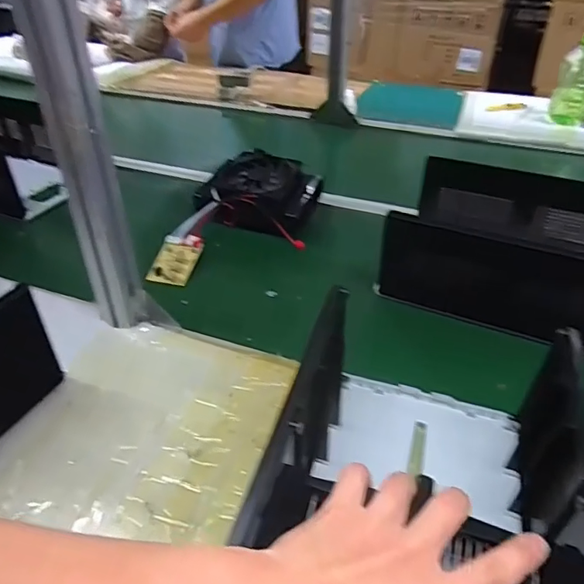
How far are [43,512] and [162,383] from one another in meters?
0.166

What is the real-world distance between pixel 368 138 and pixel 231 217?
0.549 meters

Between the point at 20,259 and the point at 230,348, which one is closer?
the point at 230,348

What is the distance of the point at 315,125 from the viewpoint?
4.143 ft

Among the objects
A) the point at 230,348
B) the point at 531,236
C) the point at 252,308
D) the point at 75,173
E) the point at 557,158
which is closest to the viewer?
the point at 75,173

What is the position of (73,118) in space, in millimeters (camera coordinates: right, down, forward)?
(-204, -161, 469)

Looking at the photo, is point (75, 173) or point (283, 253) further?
point (283, 253)

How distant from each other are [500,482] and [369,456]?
11.7 cm

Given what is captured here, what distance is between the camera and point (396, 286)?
69.8 cm

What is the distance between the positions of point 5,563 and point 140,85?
1.549m

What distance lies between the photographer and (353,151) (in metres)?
1.272

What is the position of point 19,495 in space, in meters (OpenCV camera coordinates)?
(-0.248, 0.185, 0.460)

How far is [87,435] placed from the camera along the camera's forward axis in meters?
0.511

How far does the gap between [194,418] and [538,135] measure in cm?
106.9

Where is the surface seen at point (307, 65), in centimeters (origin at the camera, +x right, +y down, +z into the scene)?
(7.8, -110.7, 246.6)

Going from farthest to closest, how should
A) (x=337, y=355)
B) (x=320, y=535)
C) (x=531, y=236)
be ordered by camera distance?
(x=531, y=236)
(x=337, y=355)
(x=320, y=535)

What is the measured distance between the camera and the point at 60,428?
1.698 ft

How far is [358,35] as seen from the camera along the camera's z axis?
242.7cm

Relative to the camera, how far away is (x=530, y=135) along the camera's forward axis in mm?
1181

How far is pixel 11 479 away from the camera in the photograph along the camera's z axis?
0.471m

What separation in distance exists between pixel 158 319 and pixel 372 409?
0.979ft

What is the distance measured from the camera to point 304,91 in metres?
1.743

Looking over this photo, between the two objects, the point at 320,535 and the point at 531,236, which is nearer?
the point at 320,535
